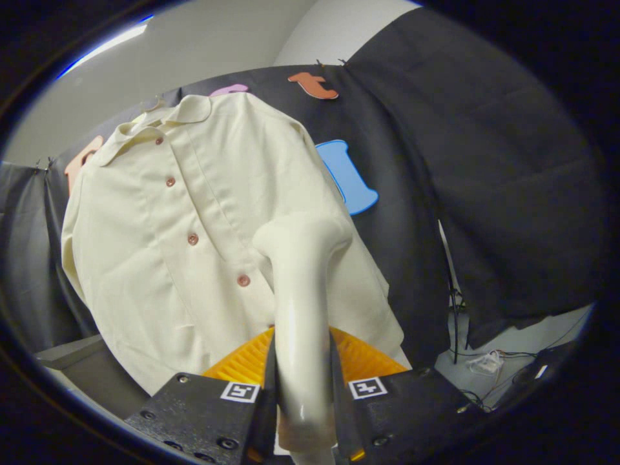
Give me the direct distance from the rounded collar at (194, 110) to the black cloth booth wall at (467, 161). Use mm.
~867 millimetres
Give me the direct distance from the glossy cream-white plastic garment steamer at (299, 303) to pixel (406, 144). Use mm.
~894 millimetres
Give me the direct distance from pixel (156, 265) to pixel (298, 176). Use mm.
~218 millimetres
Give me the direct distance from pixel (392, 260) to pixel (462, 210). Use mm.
~389 millimetres
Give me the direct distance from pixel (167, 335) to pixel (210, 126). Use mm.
~345 millimetres
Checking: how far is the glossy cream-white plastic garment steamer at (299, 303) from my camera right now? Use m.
~0.125 metres
